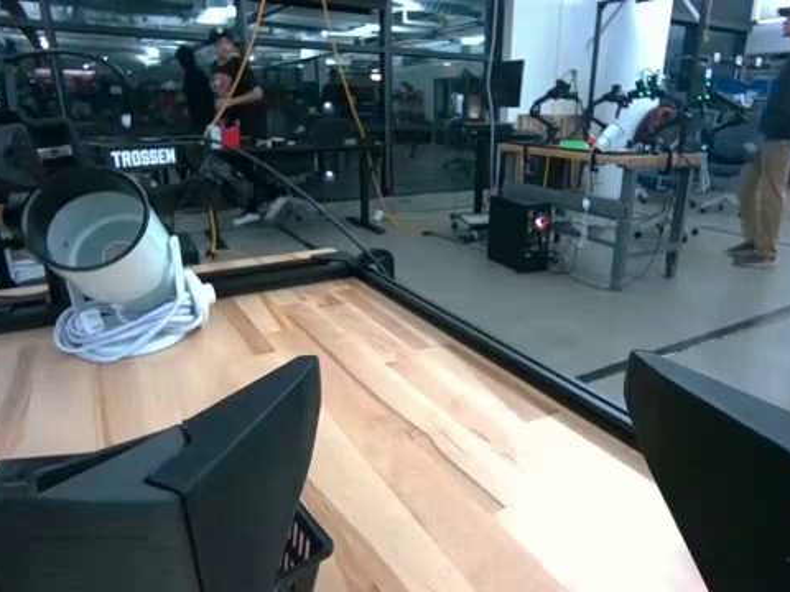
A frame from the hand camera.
[request] The black basket at (308, 550) left of the gripper? Write 1 for yes and 0 for no.
[reply] 1
[request] What's the vertical misalignment between the gripper heading and the black basket at (308, 550), seen in the wrist cam? A rough figure will do.
[reply] 15 cm down
[request] gripper pushed 20 cm where it points... still short of the black basket at (308, 550)? Write 1 for yes and 0 for no.
[reply] 0
